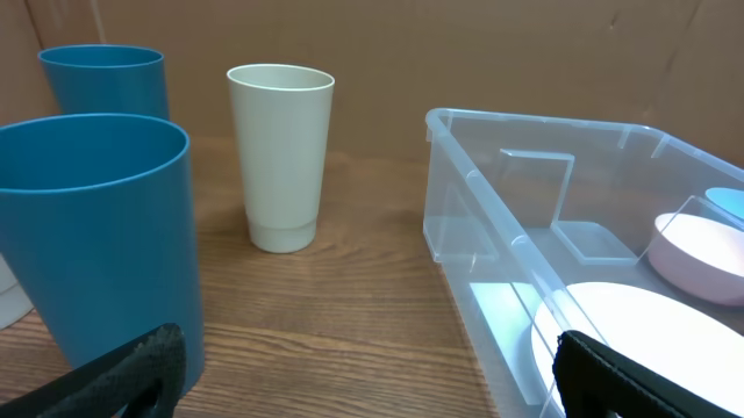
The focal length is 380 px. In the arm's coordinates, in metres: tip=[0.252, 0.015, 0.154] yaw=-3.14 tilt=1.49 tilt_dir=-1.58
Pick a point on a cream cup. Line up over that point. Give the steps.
Cream cup: at (280, 157)
Going straight down, the gripper lands: below the image
Error right in the image ≈ -0.071 m
Error up in the image ≈ 0.228 m
Image right, in the arm's axes = (cos(yaw), sin(yaw)) = (cos(-3.14), sin(-3.14)) = (-1.000, -0.002)
Image up, in the arm's axes = (-sin(yaw), cos(yaw)) = (0.002, -1.000)
Move = error right × image right + error up × image up = -0.071 × (-1.000, -0.002) + 0.228 × (0.002, -1.000) = (0.071, -0.228) m
New position = tip + move = (0.252, 0.015) + (0.071, -0.228) = (0.323, -0.213) m
Length of the move = √(0.071² + (-0.228)²) = 0.239 m
Already lined up (within 0.02 m)? 0.239 ≥ 0.02, so no
